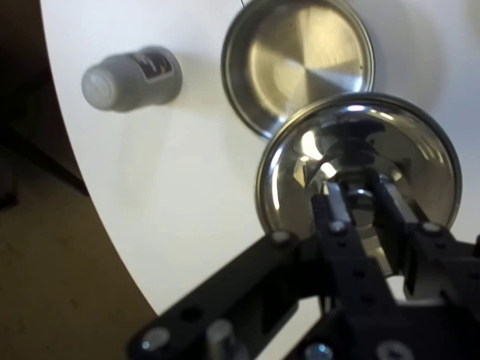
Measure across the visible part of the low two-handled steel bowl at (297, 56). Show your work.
Actual size: about 9.4 cm
Edges: (221, 74), (353, 11)
Apparent size = sqrt((353 - 221)^2 + (74 - 11)^2) = 146 px
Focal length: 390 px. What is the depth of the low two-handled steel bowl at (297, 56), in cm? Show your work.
Distance from the camera = focal length * actual size / apparent size = 390 * 9.4 / 146 = 25.1 cm
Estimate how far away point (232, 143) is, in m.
0.318
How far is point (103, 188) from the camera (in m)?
0.367
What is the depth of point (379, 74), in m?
0.272
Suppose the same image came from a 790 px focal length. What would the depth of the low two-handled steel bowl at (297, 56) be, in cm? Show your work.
Distance from the camera = focal length * actual size / apparent size = 790 * 9.4 / 146 = 50.9 cm
